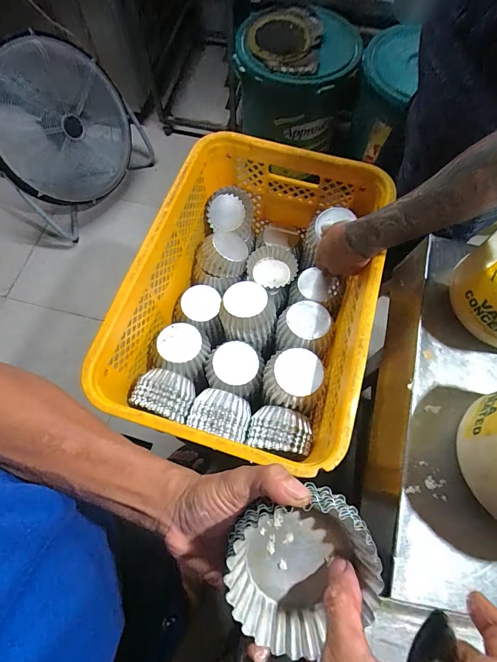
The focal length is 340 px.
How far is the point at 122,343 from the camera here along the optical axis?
0.51 meters

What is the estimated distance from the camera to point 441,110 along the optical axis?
0.53 meters

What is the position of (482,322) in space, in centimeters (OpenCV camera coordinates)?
(31.6, -1.1, 45.9)

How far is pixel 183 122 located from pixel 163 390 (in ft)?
5.77

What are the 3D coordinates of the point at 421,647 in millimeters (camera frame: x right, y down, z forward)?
(96, 176, 189)

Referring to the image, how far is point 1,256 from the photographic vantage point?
156.3 centimetres

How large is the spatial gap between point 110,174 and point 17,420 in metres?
1.49

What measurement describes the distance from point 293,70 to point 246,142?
36.76 inches

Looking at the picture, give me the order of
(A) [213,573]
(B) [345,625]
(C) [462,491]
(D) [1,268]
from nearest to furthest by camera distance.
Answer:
(B) [345,625] < (A) [213,573] < (C) [462,491] < (D) [1,268]

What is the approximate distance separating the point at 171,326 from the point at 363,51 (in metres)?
1.43

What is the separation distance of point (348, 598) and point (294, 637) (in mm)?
54

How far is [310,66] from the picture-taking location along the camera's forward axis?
129.0 cm

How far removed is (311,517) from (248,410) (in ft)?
0.99

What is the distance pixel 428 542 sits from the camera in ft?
1.26

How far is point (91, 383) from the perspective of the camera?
0.44 m

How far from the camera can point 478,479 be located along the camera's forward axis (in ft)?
1.23

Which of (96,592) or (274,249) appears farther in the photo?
(274,249)

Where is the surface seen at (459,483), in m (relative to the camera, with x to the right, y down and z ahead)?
(0.261, 0.188, 0.420)

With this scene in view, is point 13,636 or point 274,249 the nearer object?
point 13,636

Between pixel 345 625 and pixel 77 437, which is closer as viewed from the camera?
pixel 345 625

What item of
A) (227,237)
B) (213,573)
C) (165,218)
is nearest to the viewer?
(213,573)

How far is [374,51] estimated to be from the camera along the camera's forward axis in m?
1.34

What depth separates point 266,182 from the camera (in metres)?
0.68
